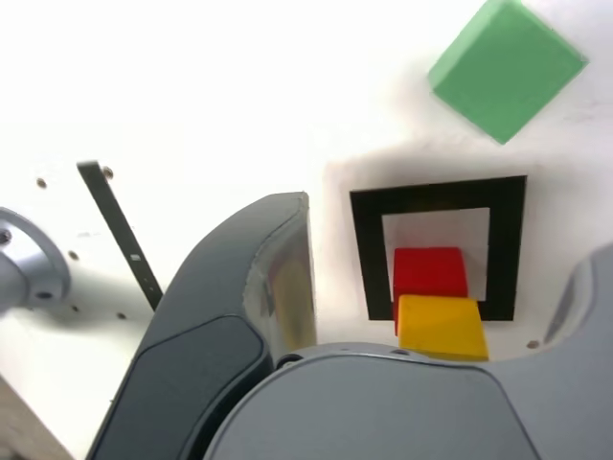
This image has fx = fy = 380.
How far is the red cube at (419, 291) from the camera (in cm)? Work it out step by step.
Real size ≈ 4.0 cm
Edge pixels: (393, 291), (467, 291)
Size in the image = 467 - 393 = 74 px
Distance = focal length × real size / size in the image = 380 × 4.0 / 74 = 20.5 cm
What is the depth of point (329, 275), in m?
0.27
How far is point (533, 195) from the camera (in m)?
0.20
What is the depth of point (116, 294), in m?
0.33
